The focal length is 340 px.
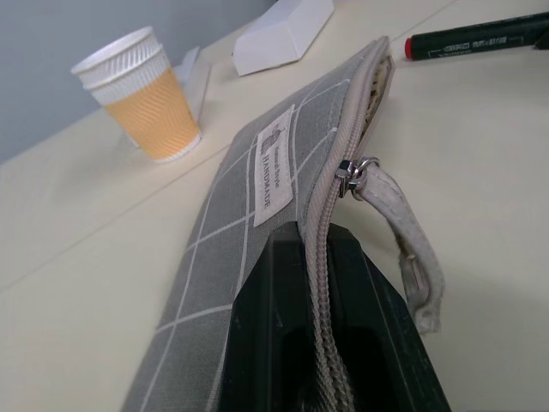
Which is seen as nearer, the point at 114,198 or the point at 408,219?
the point at 408,219

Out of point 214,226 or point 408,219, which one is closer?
point 408,219

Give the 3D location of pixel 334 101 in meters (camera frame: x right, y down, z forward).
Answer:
(0.024, -0.041, 0.132)

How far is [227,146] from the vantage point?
29.1 centimetres

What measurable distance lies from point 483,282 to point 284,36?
32.4 cm

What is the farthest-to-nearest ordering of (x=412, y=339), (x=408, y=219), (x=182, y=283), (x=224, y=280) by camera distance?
1. (x=182, y=283)
2. (x=224, y=280)
3. (x=408, y=219)
4. (x=412, y=339)

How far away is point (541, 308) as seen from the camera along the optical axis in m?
0.106

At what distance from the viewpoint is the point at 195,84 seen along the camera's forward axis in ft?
1.258

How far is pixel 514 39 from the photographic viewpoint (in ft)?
0.758

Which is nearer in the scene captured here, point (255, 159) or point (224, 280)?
point (224, 280)

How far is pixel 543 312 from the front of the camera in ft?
0.346

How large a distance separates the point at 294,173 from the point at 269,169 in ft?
0.072

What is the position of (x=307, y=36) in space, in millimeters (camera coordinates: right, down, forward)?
(39, -195, 384)

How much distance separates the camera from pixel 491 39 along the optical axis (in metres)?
0.237

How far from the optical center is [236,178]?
0.171 meters

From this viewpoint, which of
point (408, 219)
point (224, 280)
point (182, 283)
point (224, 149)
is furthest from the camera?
point (224, 149)

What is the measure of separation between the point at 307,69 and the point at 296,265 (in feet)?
1.054

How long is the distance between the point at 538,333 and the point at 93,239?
10.47 inches

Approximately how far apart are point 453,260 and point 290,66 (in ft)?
0.994

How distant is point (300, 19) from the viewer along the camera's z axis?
376 mm

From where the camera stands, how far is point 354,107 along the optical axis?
11.1cm

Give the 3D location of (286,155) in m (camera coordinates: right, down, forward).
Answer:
(0.006, -0.021, 0.138)

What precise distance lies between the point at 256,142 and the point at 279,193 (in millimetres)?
56
